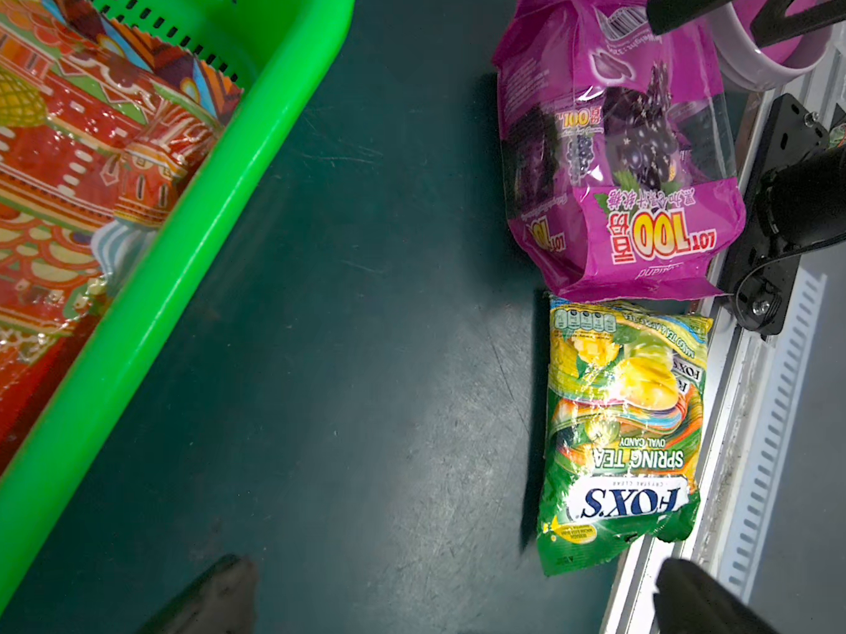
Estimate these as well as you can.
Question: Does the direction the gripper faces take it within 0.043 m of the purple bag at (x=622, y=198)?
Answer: no

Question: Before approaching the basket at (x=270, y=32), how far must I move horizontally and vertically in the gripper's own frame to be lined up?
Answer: left: 0.090 m and up: 0.124 m

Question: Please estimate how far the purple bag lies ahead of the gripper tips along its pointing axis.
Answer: ~0.176 m

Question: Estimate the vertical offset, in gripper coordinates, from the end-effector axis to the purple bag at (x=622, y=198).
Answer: up: 0.053 m

